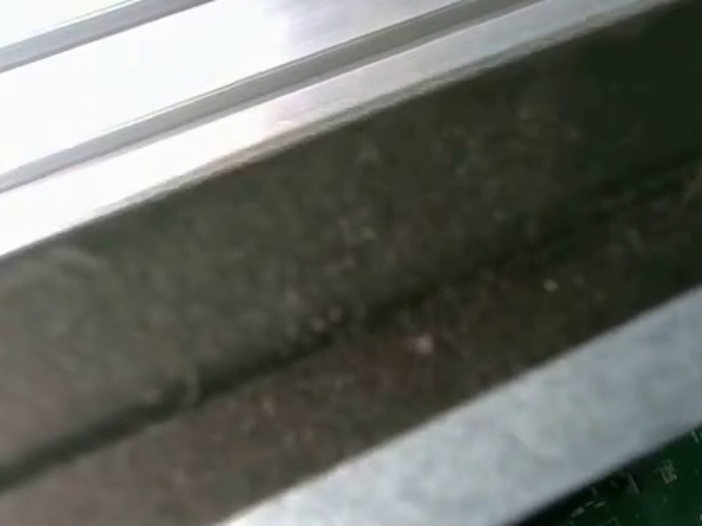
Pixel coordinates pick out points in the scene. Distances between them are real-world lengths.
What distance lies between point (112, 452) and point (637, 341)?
0.025 meters

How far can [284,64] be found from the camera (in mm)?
218

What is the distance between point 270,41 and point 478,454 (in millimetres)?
210

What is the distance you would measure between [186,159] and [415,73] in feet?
0.254

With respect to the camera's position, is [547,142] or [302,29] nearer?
[547,142]

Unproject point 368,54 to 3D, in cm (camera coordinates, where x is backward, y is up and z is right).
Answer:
(-21.8, 6.8, 0.6)

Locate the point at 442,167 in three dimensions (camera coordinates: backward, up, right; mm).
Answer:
(-29, 4, 4)

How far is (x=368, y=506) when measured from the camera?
0.089 feet

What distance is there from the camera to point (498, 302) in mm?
28

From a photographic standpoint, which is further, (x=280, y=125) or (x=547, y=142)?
(x=280, y=125)

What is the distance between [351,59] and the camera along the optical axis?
0.715ft

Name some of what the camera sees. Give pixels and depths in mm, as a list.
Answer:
- case (593, 410): 28 mm

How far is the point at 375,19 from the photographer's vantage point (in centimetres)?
22.1

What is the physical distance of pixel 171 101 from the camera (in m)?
0.215

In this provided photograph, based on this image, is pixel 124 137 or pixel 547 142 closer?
pixel 547 142

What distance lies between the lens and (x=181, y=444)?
33mm

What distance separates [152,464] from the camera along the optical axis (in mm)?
33
